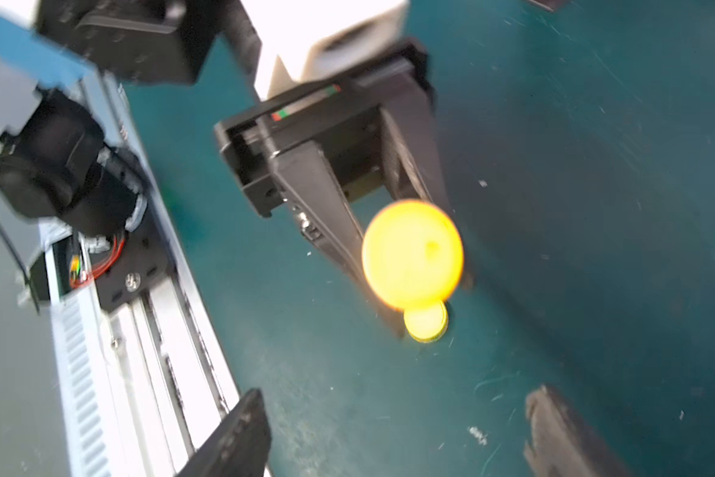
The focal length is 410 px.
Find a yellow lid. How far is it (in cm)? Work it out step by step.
Position in the image: (412, 246)
Opposite edges: (363, 259), (462, 248)
Apparent span = √((462 − 363)² + (259 − 248)²) = 100 px
Physical span ≈ 3.4 cm
Distance = focal length × physical span ÷ apparent span = 410 × 3.4 ÷ 100 = 13.9 cm
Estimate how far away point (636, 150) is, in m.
0.370
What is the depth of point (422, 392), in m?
0.297
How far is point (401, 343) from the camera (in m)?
0.319
